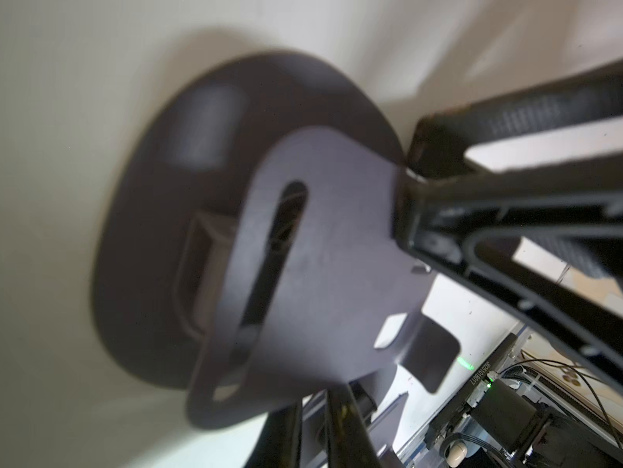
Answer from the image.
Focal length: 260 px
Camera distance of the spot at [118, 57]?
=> 3.6cm
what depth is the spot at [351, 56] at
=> 5.4cm
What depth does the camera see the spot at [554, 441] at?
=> 29.5cm
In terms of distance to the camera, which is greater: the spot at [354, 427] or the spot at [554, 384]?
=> the spot at [554, 384]
